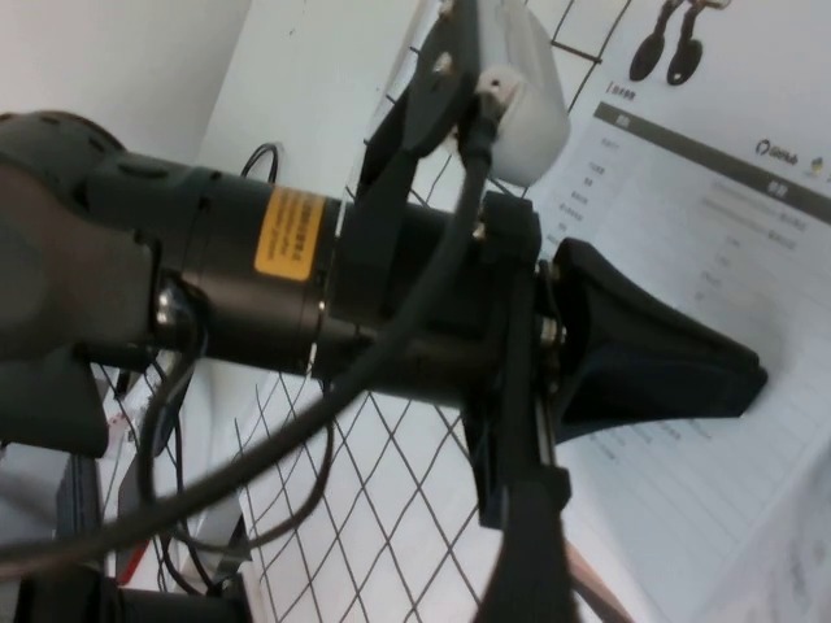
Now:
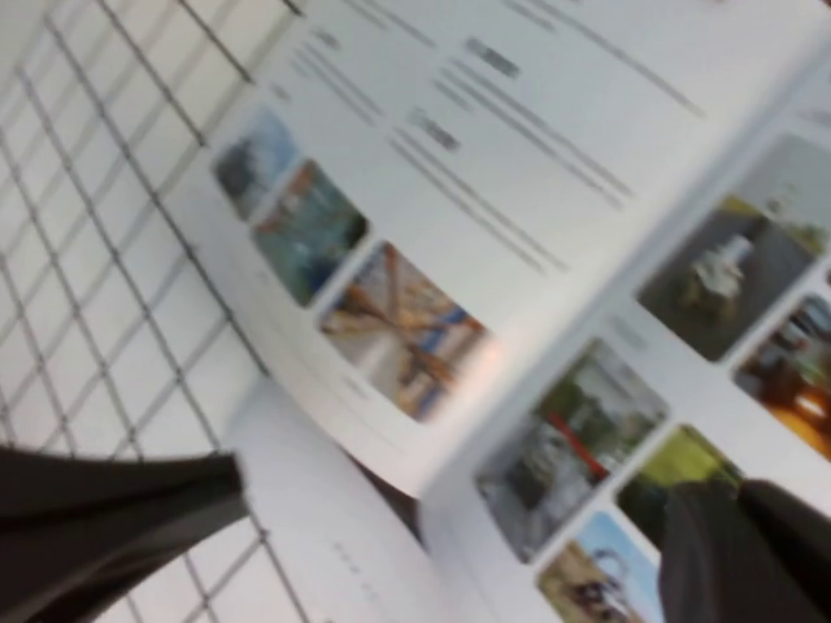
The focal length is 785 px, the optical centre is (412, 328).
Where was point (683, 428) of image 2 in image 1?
out of view
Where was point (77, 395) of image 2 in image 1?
[371, 569]
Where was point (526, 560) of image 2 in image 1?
out of view
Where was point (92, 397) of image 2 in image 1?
[383, 571]
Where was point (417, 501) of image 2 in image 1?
out of view
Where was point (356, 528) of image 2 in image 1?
out of view
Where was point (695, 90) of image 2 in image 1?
out of view
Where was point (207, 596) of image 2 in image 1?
out of view
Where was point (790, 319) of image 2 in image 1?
out of view
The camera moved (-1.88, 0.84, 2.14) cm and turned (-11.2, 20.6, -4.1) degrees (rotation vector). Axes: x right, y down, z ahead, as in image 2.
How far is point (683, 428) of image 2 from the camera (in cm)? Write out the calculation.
Same point in image 1: out of view, so can't triangulate
Estimated depth ≈ 20.4 cm
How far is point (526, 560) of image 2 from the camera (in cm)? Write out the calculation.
Same point in image 1: out of view, so can't triangulate
Estimated depth ≈ 22.0 cm
